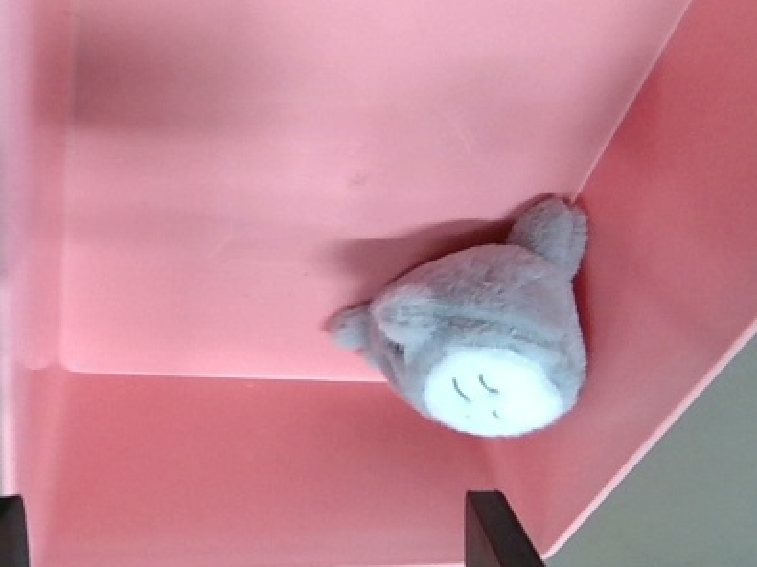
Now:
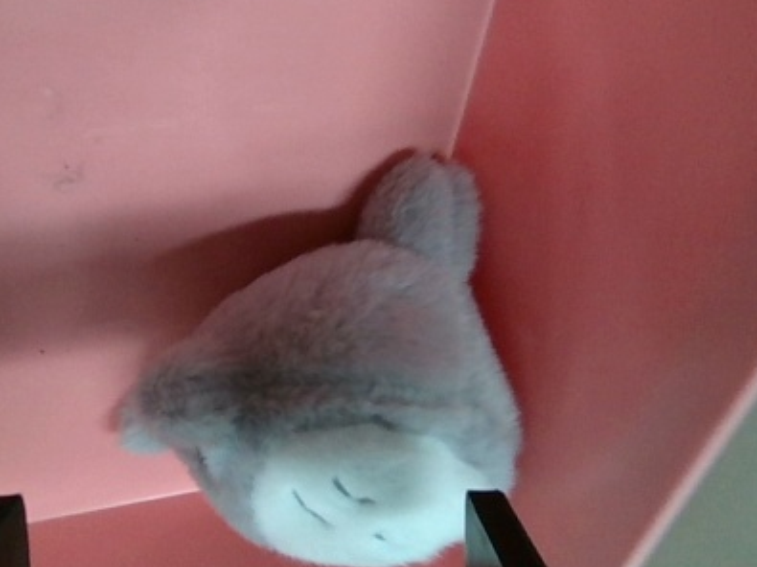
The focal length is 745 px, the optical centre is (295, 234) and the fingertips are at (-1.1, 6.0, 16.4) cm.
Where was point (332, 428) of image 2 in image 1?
[485, 347]
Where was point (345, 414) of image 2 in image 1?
[495, 341]
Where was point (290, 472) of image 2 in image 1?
[455, 367]
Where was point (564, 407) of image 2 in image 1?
[614, 365]
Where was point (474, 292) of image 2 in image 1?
[574, 287]
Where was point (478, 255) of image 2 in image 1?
[580, 266]
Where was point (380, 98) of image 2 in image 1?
[540, 163]
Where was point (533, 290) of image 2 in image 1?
[611, 293]
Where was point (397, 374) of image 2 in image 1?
[527, 325]
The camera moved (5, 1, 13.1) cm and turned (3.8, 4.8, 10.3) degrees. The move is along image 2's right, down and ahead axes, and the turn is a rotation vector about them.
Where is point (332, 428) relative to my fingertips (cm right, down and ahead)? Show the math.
Match in image 1: (485, 347)
Lens distortion: small
With the camera's turn undone = (485, 347) rotated by (-3.8, -4.8, -10.3) degrees = (443, 365)
Disparity in x = 443 − 332 = 111 px
Pixels from centre = 443 − 295 = 148 px
Depth = (focal length × move right − pixels from centre × move ahead) / disparity = (745 × 5 − 148 × 13.1) / 111 = (3725 − 1938.8) / 111 = 1786.2 / 111 = 16.1 cm
Right of the camera = (x − centre x) × depth / focal length = (332 − 295) × 16.1 / 745 = 0.8 cm
Down from the camera = (y − centre y) × depth / focal length = (428 − 234) × 16.1 / 745 = 4.2 cm
Offset = (right, down, depth) − fingertips = (0.8, 4.2, 16.1) − (-1.1, 6.0, 16.4) = (1.9, -1.8, -0.3) cm
Between the fingers? no
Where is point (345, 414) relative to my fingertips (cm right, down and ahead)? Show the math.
Match in image 1: (495, 341)
Lens distortion: small
With the camera's turn undone = (495, 341) rotated by (-3.8, -4.8, -10.3) degrees = (451, 357)
Disparity in x = 451 − 345 = 106 px
Pixels from centre = 451 − 295 = 156 px
Depth = (focal length × move right − pixels from centre × move ahead) / disparity = (745 × 5 − 156 × 13.1) / 106 = (3725 − 2043.6) / 106 = 1681.4 / 106 = 15.9 cm
Right of the camera = (x − centre x) × depth / focal length = (345 − 295) × 15.9 / 745 = 1.1 cm
Down from the camera = (y − centre y) × depth / focal length = (414 − 234) × 15.9 / 745 = 3.8 cm
Offset = (right, down, depth) − fingertips = (1.1, 3.8, 15.9) − (-1.1, 6.0, 16.4) = (2.2, -2.2, -0.5) cm
Between the fingers? no
